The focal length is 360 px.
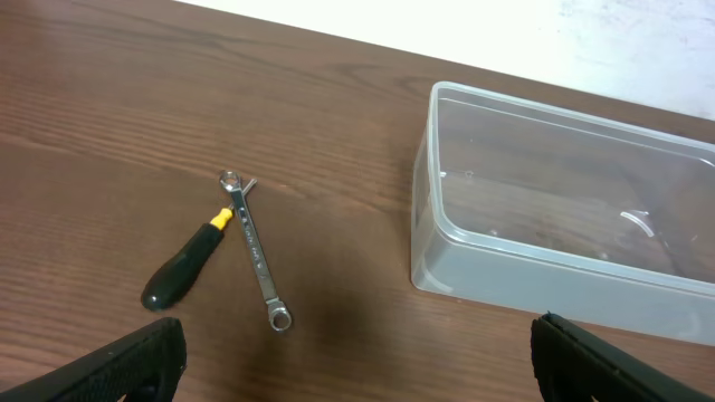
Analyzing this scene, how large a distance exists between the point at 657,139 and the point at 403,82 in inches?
12.57

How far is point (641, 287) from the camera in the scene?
9.61 inches

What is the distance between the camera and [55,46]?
1.526 ft

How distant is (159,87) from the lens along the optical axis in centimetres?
44.5

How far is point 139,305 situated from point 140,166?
15.2cm

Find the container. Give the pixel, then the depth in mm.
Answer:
(448, 241), 237 mm

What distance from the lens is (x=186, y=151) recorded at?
38.1cm

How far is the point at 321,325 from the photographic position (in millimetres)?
278

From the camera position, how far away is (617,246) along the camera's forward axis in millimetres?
383

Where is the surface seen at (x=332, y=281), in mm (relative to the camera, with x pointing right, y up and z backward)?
(-24, -67, -305)

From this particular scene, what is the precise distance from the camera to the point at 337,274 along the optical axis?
0.31 m

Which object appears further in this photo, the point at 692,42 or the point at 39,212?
the point at 692,42

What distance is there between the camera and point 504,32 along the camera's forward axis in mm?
558

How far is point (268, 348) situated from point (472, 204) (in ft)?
0.80

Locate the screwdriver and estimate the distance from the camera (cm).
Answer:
(183, 268), 27.5 cm

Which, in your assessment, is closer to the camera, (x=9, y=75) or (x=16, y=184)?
(x=16, y=184)

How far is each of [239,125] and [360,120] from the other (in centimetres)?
14.8

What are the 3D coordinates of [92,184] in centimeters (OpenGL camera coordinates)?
(-24.9, 1.6, -33.3)

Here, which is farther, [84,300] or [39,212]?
[39,212]

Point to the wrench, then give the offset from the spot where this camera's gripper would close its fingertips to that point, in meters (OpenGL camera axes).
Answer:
(257, 248), offset (-0.087, -0.006, -0.214)
